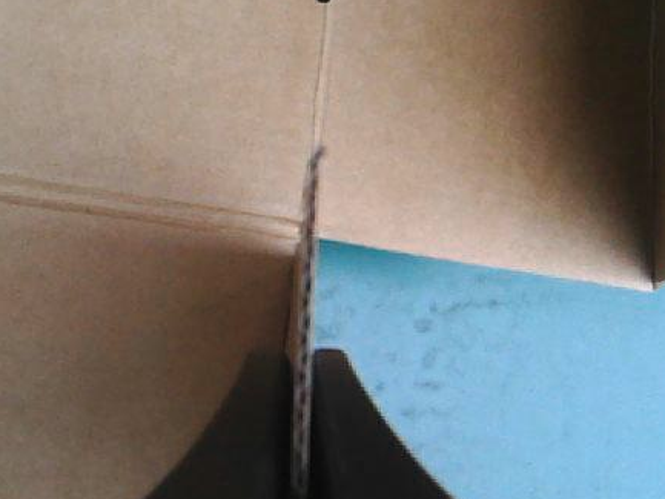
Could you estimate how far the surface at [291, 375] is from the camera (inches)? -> About 4.3 in from the camera.
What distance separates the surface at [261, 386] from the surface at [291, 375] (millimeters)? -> approx 6 mm
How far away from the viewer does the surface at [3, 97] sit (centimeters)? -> Close to 19.5 cm.
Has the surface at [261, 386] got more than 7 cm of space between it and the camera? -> yes
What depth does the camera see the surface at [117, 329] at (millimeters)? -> Its depth is about 201 mm.
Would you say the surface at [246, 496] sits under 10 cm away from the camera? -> yes
